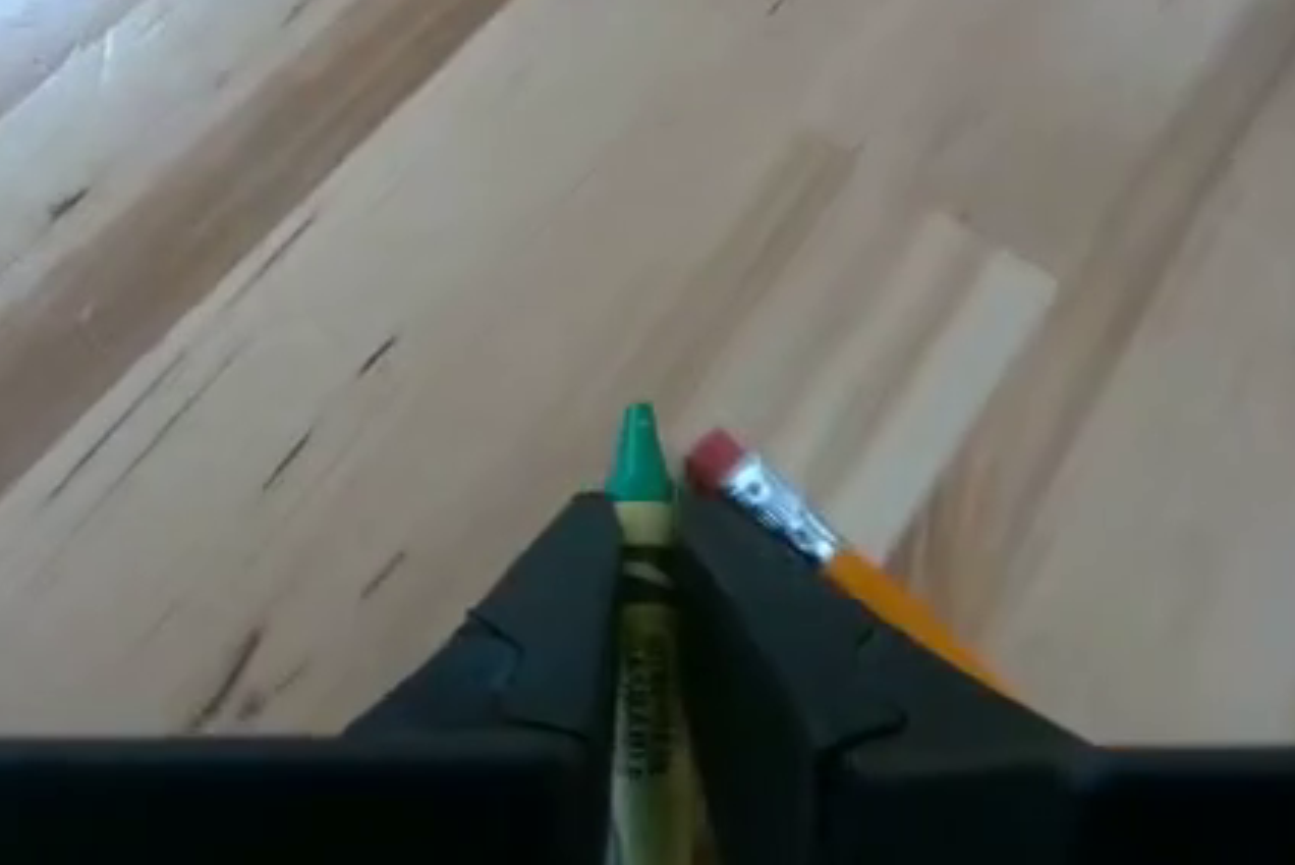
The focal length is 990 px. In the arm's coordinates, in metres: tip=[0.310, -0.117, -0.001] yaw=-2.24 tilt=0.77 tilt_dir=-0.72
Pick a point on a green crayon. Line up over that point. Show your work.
Green crayon: at (642, 478)
Spot straight below the gripper: (653, 551)
Gap right in the image ≈ -0.001 m
Gap up in the image ≈ 0.007 m
Image right, in the arm's axes = (cos(yaw), sin(yaw)) = (cos(-2.24), sin(-2.24)) = (-0.620, -0.784)
Image up, in the arm's axes = (-sin(yaw), cos(yaw)) = (0.784, -0.620)
Move = gap right * image right + gap up * image up = -0.001 * (-0.620, -0.784) + 0.007 * (0.784, -0.620) = (0.006, -0.004) m
Target = tip + move = (0.310, -0.117) + (0.006, -0.004) = (0.316, -0.121) m
Distance to move = sqrt(0.006^2 + (-0.004)^2) = 0.007 m
Lined up before moving (within 0.02 m)? 0.007 < 0.02, so yes
